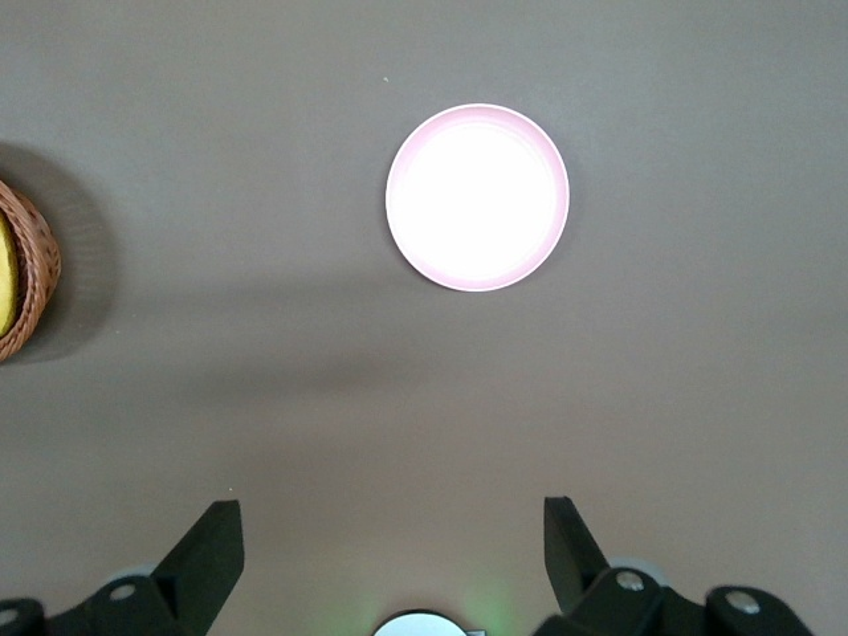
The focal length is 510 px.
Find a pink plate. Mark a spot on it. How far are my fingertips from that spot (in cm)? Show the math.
Where the fingertips would meet: at (393, 506), depth ≈ 16.4 cm
Pink plate: at (478, 179), depth ≈ 56.0 cm
Ahead = object depth − fingertip depth = 56.0 − 16.4 = 39.6 cm
Right of the fingertips ≈ 6.7 cm
Down from the fingertips ≈ -21.3 cm
Straight-line distance = √(ahead² + right² + down²) = √(39.6² + 6.7² + (-21.3)²) = 45.5 cm
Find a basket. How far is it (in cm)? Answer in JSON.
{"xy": [40, 261], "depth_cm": 52.0}
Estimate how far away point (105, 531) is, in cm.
66.6
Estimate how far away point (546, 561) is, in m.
0.147
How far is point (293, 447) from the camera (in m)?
0.640
